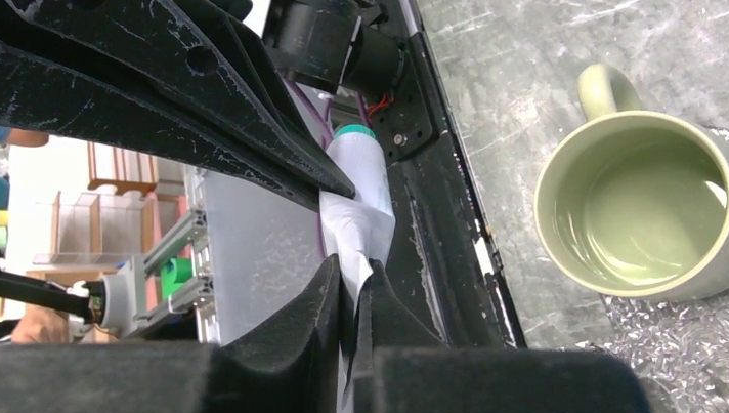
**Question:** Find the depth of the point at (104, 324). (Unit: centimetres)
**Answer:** The depth is 89.9 centimetres.

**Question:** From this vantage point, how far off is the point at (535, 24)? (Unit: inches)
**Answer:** I'd say 14.0 inches.

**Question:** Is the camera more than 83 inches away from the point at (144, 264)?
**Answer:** no

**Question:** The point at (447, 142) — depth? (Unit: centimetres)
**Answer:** It's about 40.6 centimetres away.

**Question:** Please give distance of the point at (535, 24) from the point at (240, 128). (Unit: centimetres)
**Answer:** Around 30.3 centimetres.

